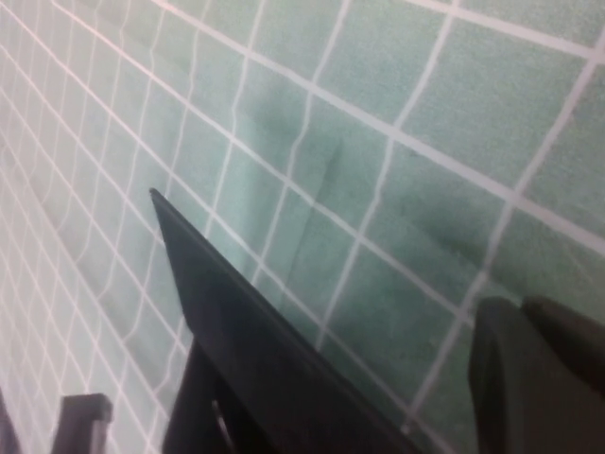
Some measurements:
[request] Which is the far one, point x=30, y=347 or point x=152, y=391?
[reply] point x=30, y=347
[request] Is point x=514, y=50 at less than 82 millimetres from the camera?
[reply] No
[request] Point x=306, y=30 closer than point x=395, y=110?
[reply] No
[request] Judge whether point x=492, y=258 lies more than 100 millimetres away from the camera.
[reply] Yes
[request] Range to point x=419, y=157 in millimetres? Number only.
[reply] 195
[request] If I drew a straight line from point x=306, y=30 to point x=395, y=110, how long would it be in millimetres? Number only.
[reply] 62
